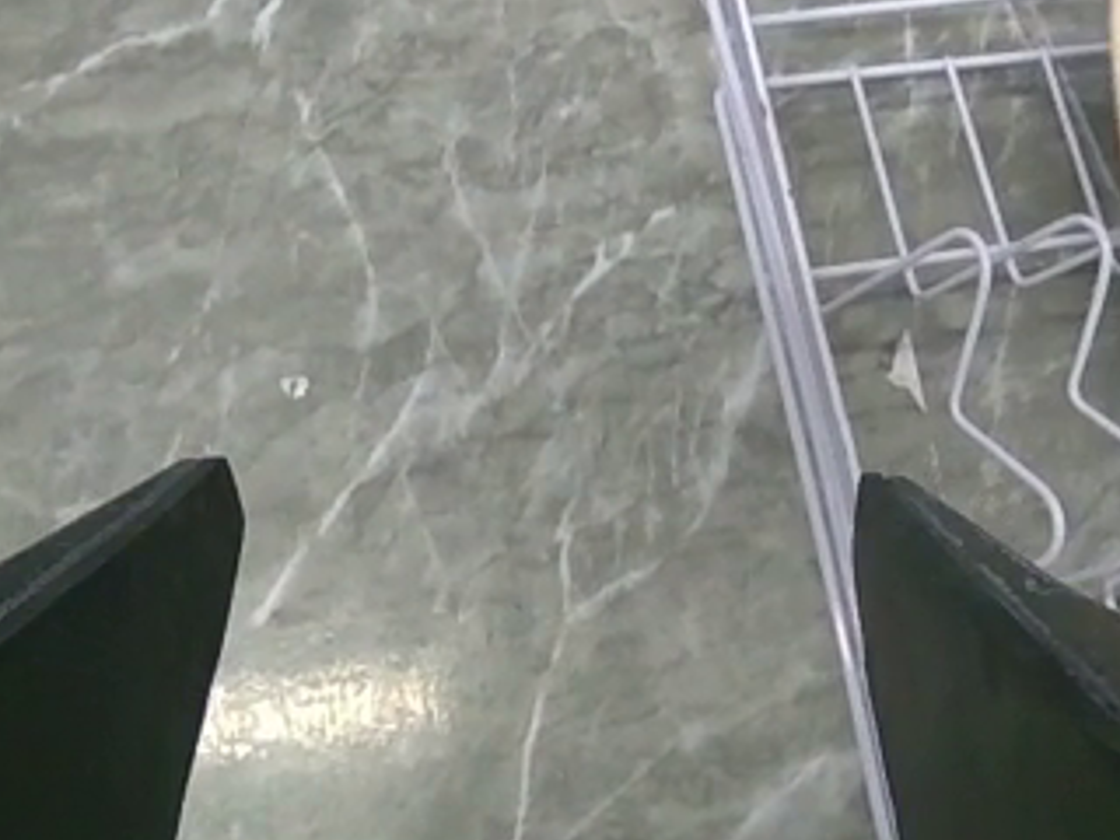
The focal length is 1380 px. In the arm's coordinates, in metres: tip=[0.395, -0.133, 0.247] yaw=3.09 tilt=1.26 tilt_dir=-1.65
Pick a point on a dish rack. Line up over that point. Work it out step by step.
Dish rack: pixel (971, 330)
Going straight down, the gripper lands at: (491, 724)
Error right in the image ~ 0.137 m
Error up in the image ~ 0.116 m
Image right, in the arm's axes = (cos(yaw), sin(yaw)) = (cos(3.09), sin(3.09)) = (-0.999, 0.052)
Image up, in the arm's axes = (-sin(yaw), cos(yaw)) = (-0.052, -0.999)
Move = error right * image right + error up * image up = 0.137 * (-0.999, 0.052) + 0.116 * (-0.052, -0.999) = (-0.143, -0.109) m
New position = tip + move = (0.395, -0.133) + (-0.143, -0.109) = (0.252, -0.242) m
Length of the move = sqrt((-0.143)**2 + (-0.109)**2) = 0.180 m
Lined up before moving (within 0.02 m)? 0.180 >= 0.02, so no
